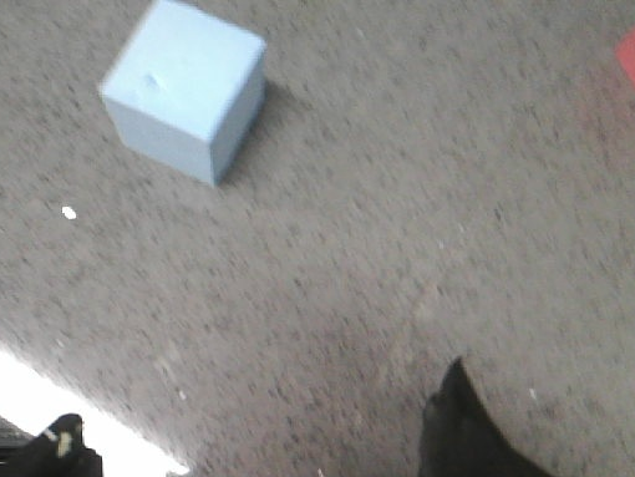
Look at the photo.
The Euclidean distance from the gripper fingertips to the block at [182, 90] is 21.7 cm.
